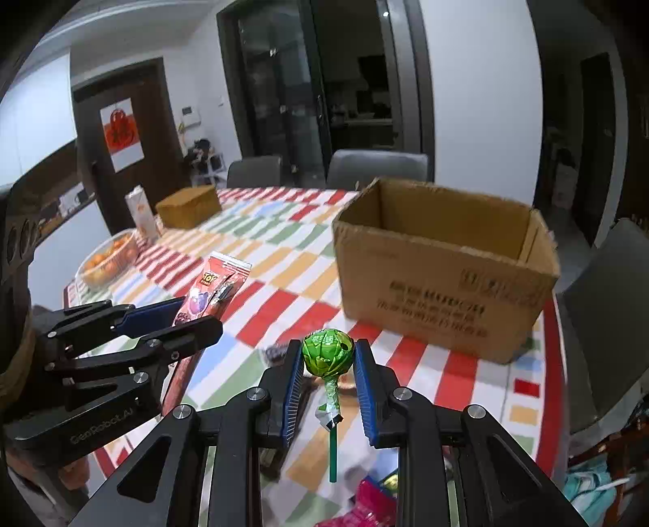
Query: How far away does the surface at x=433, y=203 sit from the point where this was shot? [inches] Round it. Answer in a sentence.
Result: The range from the camera to the surface at x=433, y=203 is 12 in.
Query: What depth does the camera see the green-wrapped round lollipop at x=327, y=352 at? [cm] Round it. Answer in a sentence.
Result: The green-wrapped round lollipop at x=327, y=352 appears at a camera distance of 11 cm.
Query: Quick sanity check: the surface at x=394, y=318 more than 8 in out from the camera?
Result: Yes.
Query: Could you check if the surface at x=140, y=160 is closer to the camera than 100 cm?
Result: No.
